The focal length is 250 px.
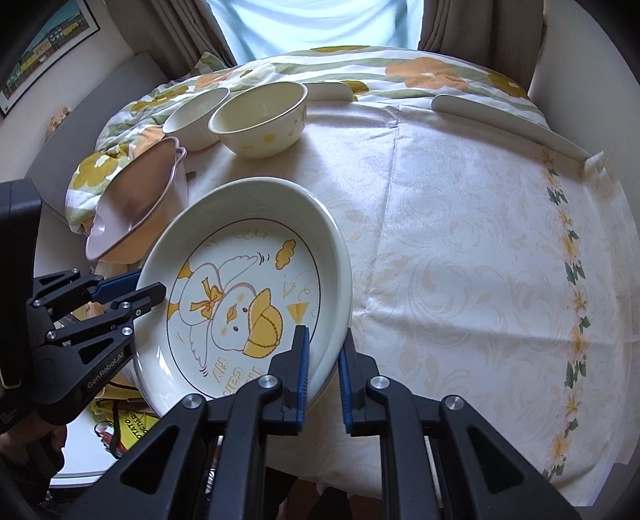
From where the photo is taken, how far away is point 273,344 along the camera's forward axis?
0.443 ft

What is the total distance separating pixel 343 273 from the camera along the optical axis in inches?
4.34

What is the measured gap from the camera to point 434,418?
6.4 cm

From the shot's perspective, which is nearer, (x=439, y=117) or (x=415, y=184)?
(x=415, y=184)

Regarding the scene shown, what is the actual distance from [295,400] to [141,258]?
0.762 feet

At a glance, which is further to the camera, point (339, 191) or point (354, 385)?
point (339, 191)

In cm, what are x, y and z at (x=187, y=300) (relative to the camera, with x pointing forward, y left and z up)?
(16.5, 10.2, -2.1)

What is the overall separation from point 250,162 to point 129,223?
0.18 m

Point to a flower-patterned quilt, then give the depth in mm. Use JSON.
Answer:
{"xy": [360, 68], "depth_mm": 623}

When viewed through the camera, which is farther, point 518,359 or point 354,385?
point 518,359

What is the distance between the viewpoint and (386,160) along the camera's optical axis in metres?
0.21

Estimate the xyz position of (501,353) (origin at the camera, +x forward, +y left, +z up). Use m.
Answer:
(0.134, -0.129, -0.059)

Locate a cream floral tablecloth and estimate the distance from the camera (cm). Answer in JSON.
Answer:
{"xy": [460, 240], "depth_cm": 17.3}

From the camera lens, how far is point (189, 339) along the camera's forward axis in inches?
6.05

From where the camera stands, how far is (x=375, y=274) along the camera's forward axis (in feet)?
0.57

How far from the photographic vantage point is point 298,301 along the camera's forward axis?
138 millimetres

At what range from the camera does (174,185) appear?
0.591 feet

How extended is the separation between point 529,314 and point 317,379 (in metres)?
0.17

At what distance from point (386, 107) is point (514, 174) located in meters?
0.17
